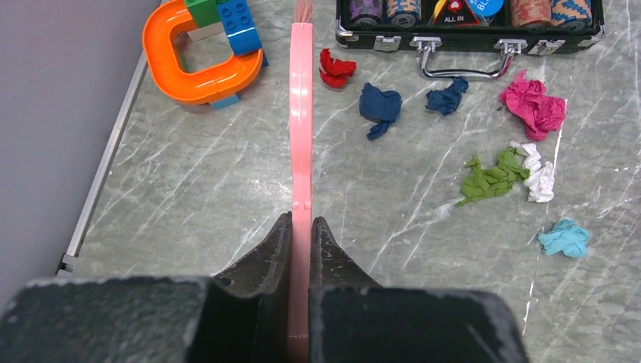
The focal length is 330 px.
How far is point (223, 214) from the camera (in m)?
0.377
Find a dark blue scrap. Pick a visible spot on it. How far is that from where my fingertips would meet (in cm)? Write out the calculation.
Where the fingertips would meet: at (306, 222), depth ≈ 14.9 cm
Dark blue scrap: at (379, 106), depth ≈ 37.3 cm
Ahead = object depth − fingertip depth = 37.3 − 14.9 = 22.4 cm
Right of the fingertips ≈ 7.5 cm
Down from the fingertips ≈ -10.6 cm
Total distance = √(ahead² + right² + down²) = √(22.4² + 7.5² + (-10.6)²) = 25.9 cm
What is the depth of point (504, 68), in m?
0.379
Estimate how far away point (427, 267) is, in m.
0.363
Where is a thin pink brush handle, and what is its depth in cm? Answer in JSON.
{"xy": [301, 51], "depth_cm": 12.0}
